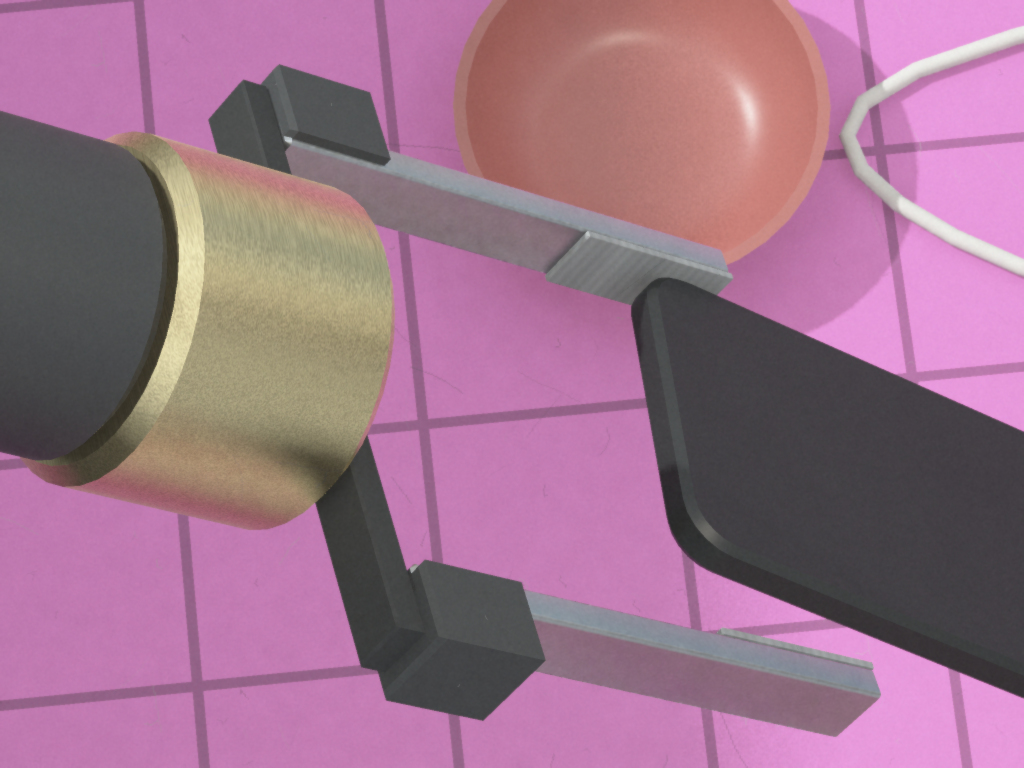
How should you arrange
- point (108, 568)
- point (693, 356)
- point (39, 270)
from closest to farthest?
1. point (39, 270)
2. point (693, 356)
3. point (108, 568)

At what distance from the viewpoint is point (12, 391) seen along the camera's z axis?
71.2cm

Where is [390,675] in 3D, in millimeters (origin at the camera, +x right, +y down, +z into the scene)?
(-20, 48, 739)

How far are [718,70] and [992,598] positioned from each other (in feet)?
0.941

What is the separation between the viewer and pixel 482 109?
109.1 cm

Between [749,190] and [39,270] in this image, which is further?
[749,190]

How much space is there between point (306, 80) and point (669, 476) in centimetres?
9.6

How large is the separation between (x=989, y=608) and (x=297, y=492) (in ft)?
0.526

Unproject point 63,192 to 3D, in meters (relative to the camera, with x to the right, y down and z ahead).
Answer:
(-0.071, -0.030, 0.712)

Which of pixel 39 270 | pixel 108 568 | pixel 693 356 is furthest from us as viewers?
pixel 108 568

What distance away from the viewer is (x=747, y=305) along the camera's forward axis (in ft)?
3.582

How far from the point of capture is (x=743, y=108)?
1103mm

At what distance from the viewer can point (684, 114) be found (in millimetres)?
1103

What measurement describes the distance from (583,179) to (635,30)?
4.1 centimetres

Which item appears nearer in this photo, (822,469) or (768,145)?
(822,469)

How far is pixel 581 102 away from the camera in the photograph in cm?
110.4

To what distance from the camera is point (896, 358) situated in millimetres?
1088

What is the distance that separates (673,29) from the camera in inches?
43.64

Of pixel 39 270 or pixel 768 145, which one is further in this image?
pixel 768 145

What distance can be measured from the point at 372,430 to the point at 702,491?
278 millimetres

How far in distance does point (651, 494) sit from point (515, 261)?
24.5 centimetres

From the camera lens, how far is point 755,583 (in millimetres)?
812

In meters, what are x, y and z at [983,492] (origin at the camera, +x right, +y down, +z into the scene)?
(0.091, 0.021, 0.869)
